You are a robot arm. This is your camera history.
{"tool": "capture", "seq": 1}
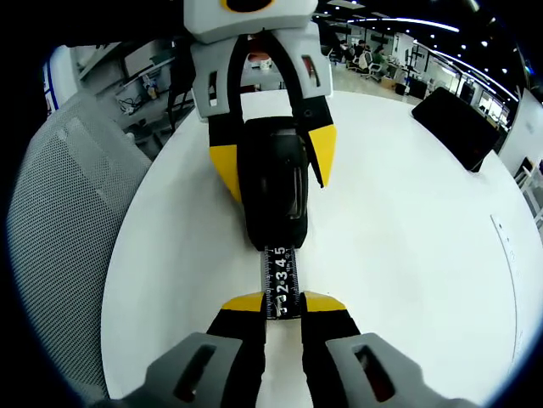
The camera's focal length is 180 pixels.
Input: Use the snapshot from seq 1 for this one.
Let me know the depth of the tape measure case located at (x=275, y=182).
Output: approximately 0.102 m
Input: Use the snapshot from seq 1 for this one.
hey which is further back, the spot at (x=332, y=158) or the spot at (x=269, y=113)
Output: the spot at (x=269, y=113)
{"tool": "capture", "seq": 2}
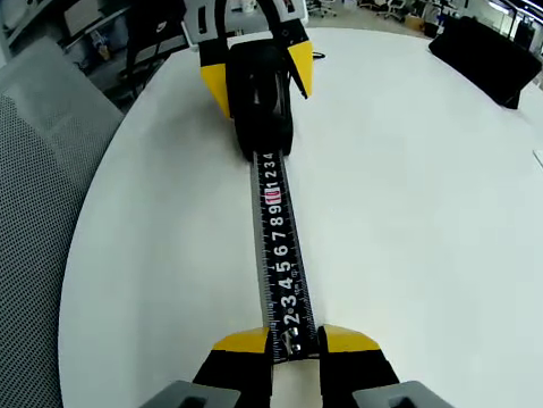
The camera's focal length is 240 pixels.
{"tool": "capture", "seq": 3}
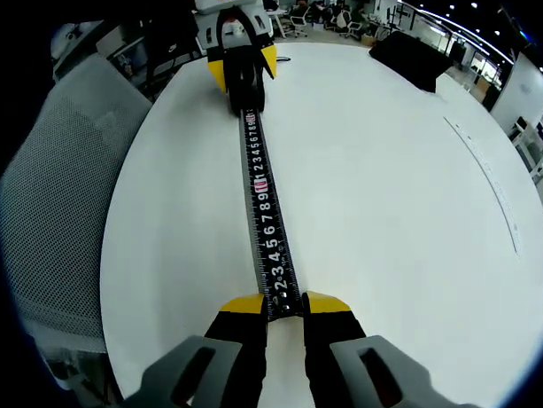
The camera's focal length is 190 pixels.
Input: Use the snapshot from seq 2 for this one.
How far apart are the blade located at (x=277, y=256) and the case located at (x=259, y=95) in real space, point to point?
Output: approximately 0.108 m
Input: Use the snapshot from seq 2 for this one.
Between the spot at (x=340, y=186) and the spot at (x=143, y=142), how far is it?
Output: approximately 0.218 m
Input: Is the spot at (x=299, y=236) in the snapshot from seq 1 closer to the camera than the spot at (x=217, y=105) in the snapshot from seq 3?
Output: yes
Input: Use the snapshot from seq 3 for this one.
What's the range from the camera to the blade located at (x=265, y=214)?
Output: approximately 0.148 m
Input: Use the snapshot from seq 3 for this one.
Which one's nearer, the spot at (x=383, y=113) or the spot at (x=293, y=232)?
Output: the spot at (x=293, y=232)
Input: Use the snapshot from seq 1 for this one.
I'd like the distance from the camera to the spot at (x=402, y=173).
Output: approximately 0.197 m
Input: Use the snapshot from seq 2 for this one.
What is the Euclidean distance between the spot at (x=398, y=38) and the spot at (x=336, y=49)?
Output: approximately 0.230 m
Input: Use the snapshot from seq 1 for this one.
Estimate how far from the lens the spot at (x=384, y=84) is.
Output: approximately 2.914 m
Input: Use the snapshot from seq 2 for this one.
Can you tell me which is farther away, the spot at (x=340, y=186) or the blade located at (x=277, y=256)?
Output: the spot at (x=340, y=186)
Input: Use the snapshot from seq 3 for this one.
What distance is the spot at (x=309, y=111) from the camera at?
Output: approximately 0.222 m
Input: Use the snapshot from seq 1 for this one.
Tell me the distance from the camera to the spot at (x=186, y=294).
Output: approximately 0.125 m
